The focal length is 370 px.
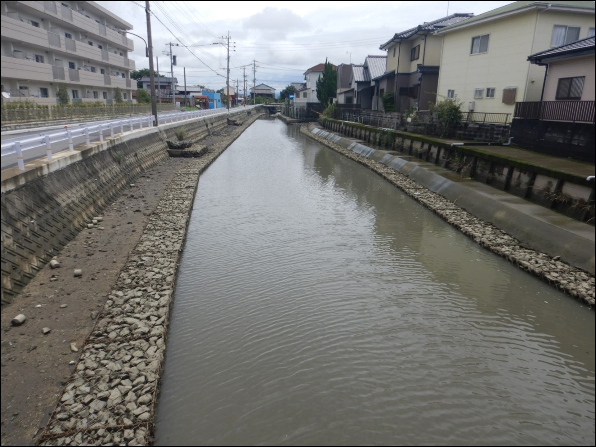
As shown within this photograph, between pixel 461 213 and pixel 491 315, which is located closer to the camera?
pixel 491 315

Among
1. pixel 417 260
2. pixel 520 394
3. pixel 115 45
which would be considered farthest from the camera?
pixel 115 45

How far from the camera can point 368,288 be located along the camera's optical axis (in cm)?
778

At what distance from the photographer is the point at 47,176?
343 inches

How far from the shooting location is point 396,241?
1077 cm

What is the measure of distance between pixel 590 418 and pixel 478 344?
1.95 meters

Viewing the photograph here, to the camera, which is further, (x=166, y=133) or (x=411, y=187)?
(x=166, y=133)

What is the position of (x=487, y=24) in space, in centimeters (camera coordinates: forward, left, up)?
(1444, -741, 778)

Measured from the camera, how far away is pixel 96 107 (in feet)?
85.9

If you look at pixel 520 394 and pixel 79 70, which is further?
pixel 79 70

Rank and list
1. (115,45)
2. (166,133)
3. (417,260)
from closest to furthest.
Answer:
1. (417,260)
2. (166,133)
3. (115,45)

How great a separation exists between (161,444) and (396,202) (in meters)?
12.9

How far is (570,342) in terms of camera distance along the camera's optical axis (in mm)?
5539

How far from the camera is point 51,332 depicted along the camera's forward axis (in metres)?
5.48

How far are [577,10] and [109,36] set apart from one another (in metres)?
24.8

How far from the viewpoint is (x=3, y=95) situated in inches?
175

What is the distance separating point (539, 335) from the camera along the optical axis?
6.01 m

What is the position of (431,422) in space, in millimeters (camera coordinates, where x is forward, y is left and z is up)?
(4465, -1612, -2410)

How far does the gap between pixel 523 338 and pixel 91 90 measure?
116ft

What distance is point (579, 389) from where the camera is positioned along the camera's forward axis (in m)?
4.44

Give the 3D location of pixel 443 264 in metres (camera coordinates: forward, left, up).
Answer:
(9.12, -3.60, -1.03)

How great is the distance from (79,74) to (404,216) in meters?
25.7

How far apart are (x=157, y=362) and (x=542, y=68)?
21.6 ft
